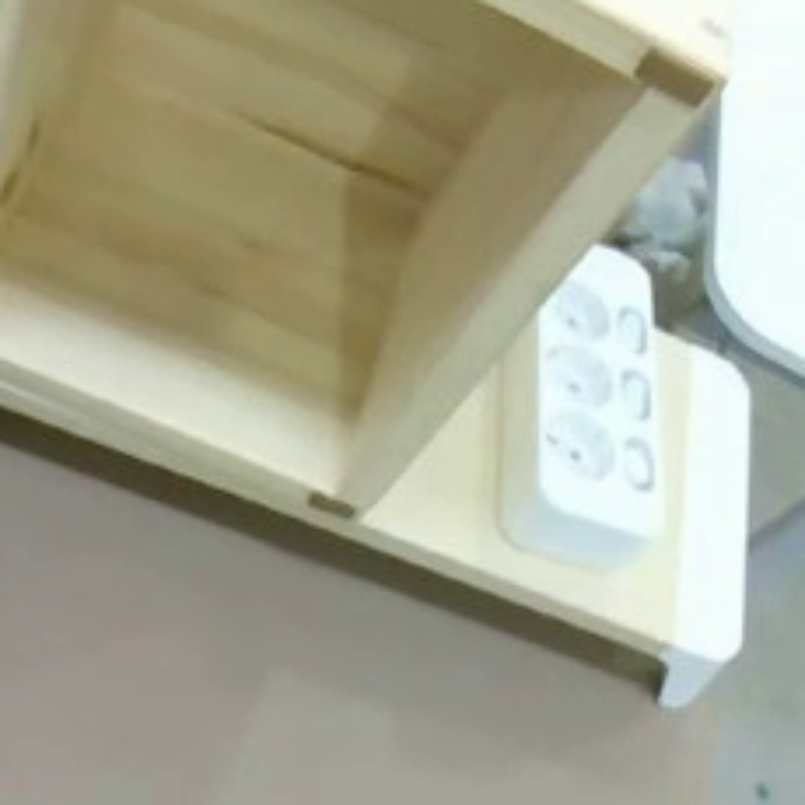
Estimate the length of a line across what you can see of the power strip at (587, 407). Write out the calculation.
Actual size ≈ 7.7 cm
Edge pixels: (505, 407), (656, 407)
Size in the image = 656 - 505 = 151 px
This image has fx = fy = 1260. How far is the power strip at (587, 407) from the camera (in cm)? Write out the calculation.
Distance = focal length × actual size / size in the image = 1260 × 7.7 / 151 = 64.3 cm
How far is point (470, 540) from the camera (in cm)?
58.7
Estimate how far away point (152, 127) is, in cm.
58.5
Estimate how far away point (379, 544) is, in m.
0.579
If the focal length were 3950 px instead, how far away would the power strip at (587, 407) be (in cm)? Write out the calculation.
Distance = focal length × actual size / size in the image = 3950 × 7.7 / 151 = 201.4 cm
